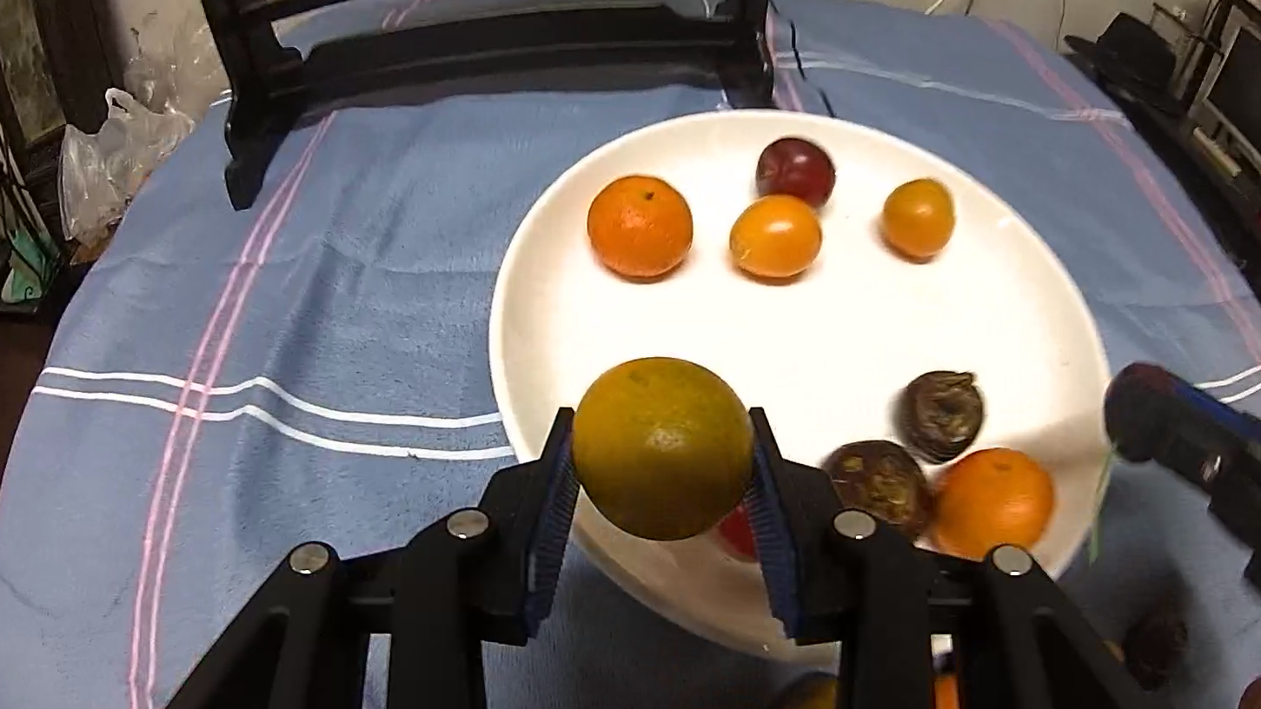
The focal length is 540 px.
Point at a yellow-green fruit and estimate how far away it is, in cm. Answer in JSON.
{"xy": [662, 436], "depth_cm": 9.2}
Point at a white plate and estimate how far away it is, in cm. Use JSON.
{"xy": [821, 350], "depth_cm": 20.9}
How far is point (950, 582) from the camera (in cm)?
6.6
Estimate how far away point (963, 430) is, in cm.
16.0
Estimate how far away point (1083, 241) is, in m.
0.27
